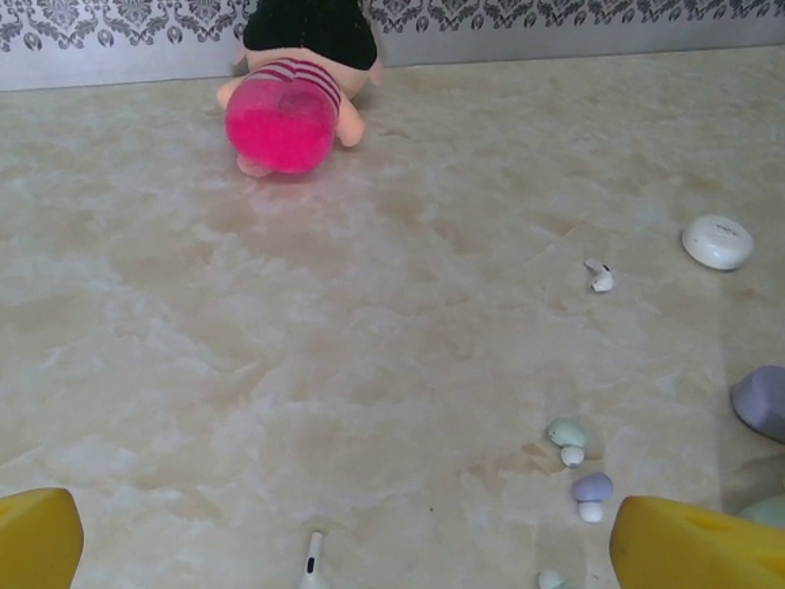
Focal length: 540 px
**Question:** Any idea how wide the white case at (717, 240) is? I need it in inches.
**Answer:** 1.9in

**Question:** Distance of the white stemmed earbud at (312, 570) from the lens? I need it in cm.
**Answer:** 25.4cm

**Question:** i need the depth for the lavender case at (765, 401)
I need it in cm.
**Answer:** 31.2cm

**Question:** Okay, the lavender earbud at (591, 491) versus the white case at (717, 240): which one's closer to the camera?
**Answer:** the lavender earbud

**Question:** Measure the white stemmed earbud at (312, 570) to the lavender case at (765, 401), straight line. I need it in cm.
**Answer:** 28.1cm

